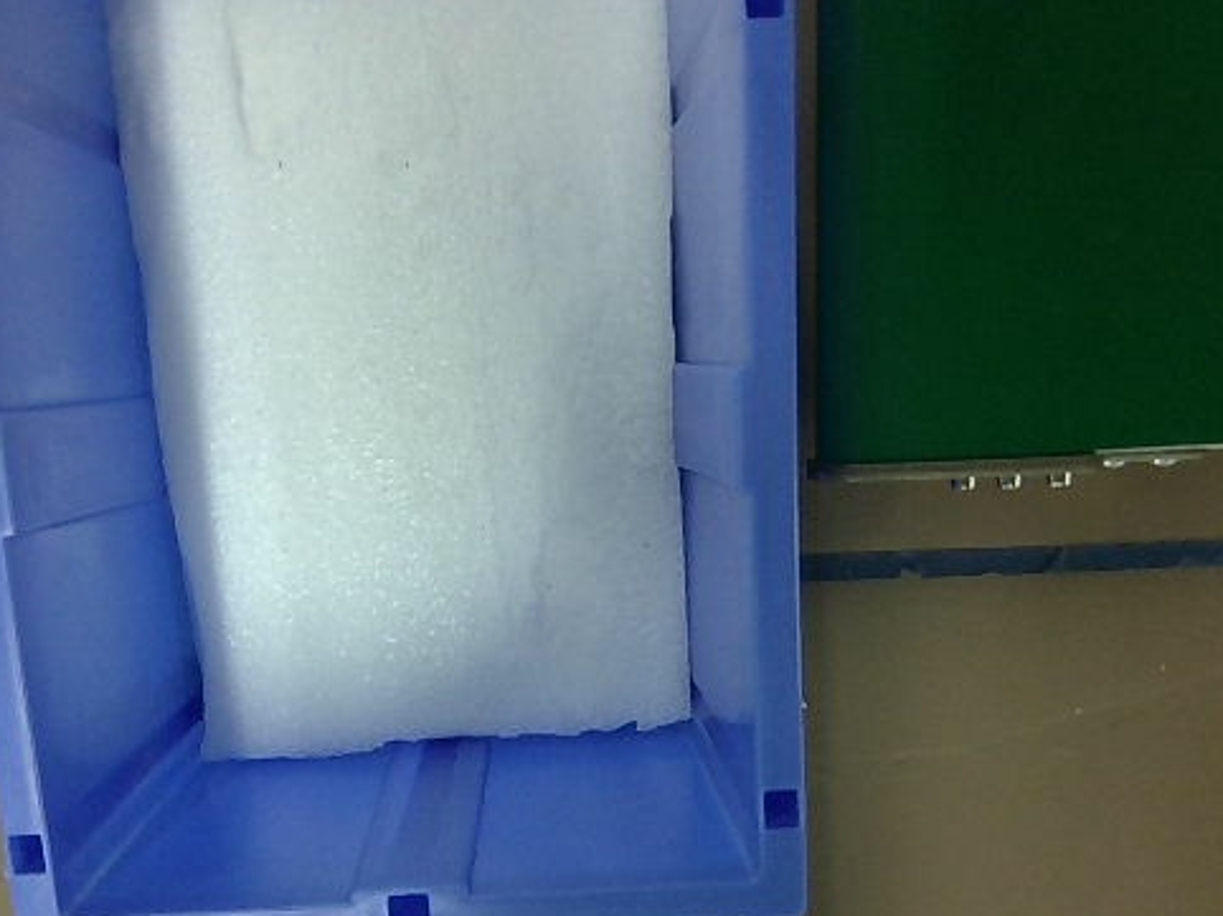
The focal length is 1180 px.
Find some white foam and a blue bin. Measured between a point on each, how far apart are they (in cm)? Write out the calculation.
White foam: at (404, 194), depth ≈ 37.1 cm
Blue bin: at (145, 848), depth ≈ 34.8 cm
Gap across the image ≈ 21.4 cm
Depth gap = 37.1 - 34.8 = 2.3 cm
Distance = √(gap across the image² + depth gap²) = √(21.4² + 2.3²) = 21.5 cm
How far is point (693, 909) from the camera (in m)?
0.31
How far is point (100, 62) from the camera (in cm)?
36.4
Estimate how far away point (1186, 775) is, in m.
0.44
